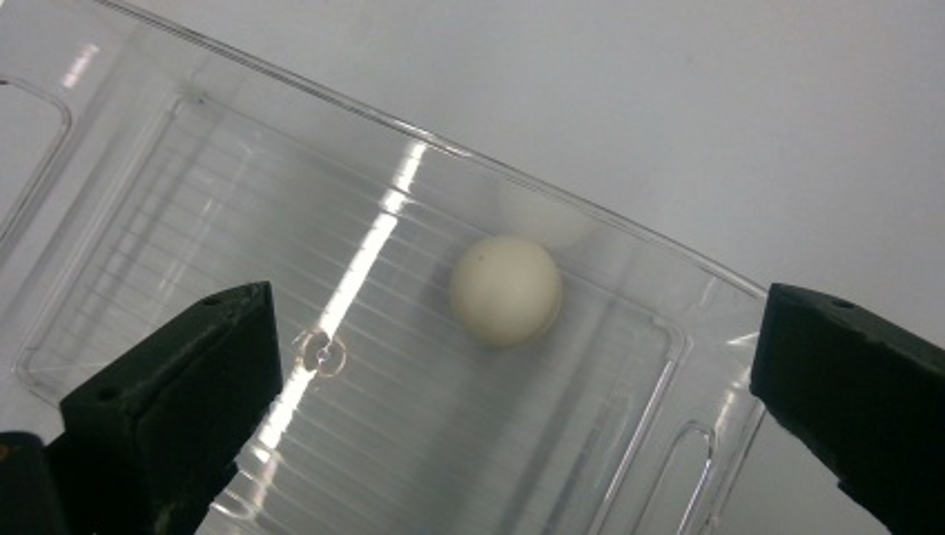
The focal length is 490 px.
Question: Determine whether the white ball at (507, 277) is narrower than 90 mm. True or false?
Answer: True

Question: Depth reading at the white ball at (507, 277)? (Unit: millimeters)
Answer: ~172 mm

